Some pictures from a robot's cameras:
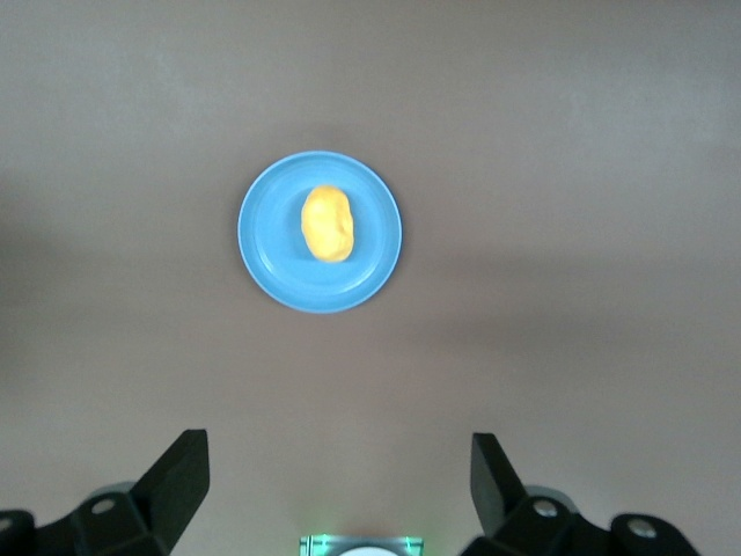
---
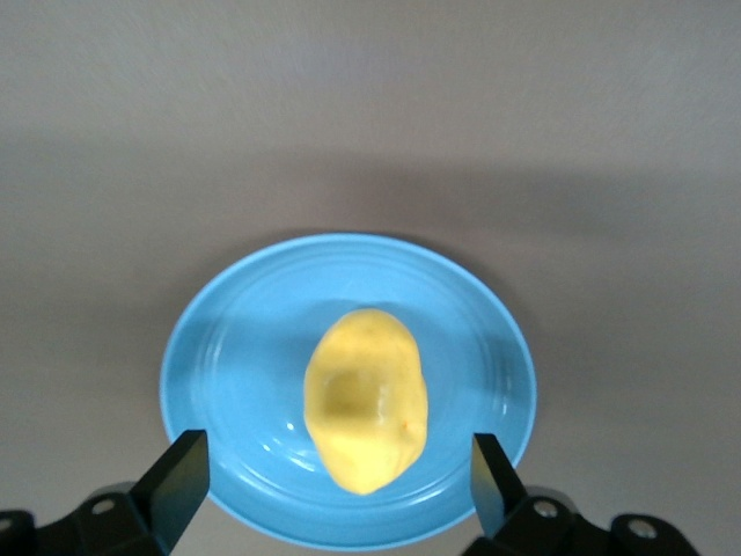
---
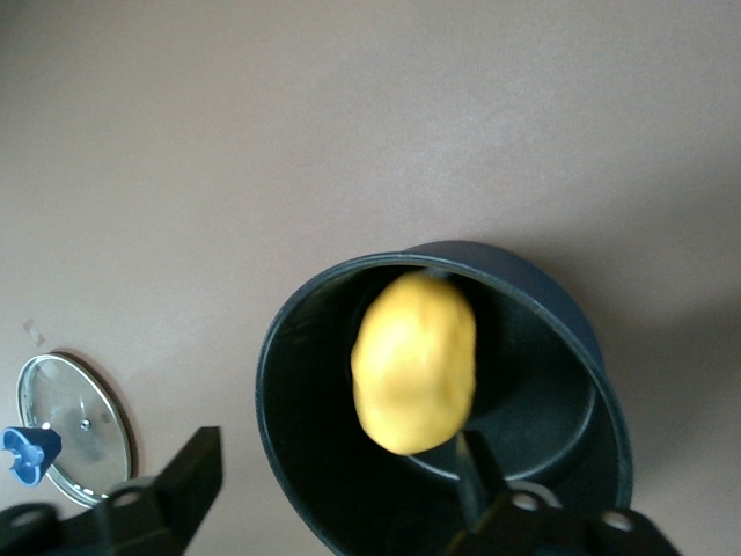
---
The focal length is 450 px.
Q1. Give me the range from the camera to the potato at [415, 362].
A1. The potato at [415, 362] lies at roughly 19.7 centimeters from the camera.

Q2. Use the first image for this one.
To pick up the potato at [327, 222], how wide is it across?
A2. The real-world width of the potato at [327, 222] is close to 6.0 centimeters.

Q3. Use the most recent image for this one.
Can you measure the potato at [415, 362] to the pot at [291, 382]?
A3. distance from the potato at [415, 362] to the pot at [291, 382] is roughly 8.0 centimeters

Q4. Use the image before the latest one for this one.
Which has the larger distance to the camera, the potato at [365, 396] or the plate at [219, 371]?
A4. Depth comparison of the potato at [365, 396] and the plate at [219, 371]: the farther is the plate.

